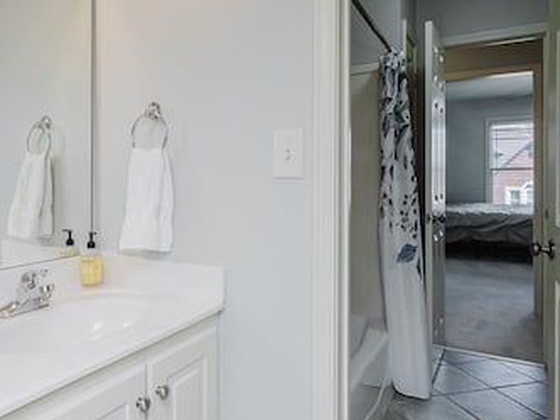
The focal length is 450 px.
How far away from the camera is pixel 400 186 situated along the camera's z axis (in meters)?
2.56

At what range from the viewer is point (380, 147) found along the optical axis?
265 centimetres

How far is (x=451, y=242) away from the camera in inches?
291

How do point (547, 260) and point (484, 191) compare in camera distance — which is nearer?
point (547, 260)

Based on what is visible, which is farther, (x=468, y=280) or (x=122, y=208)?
(x=468, y=280)

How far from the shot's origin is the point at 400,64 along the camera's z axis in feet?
8.33

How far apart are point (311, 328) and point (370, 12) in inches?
97.4

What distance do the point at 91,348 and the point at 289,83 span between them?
85 cm

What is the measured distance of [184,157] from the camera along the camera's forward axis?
1.39 m

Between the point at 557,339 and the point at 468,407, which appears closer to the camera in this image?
the point at 557,339

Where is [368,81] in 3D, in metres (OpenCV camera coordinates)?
(0.50, -0.76, 2.68)

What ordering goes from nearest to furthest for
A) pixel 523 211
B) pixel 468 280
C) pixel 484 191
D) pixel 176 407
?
1. pixel 176 407
2. pixel 468 280
3. pixel 523 211
4. pixel 484 191

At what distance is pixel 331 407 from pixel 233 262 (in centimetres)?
47

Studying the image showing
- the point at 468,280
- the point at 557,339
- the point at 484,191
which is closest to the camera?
the point at 557,339

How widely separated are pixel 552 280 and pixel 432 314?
118 centimetres

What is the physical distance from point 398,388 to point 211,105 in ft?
6.74

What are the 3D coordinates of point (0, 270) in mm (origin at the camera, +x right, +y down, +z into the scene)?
(-834, 180, 1249)

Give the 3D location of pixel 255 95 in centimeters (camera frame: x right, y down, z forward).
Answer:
(-8, -34, 129)

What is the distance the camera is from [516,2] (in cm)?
333

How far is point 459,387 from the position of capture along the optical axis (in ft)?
9.13

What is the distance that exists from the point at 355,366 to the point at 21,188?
164 centimetres

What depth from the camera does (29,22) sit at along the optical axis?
138 centimetres

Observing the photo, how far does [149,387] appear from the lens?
106 centimetres
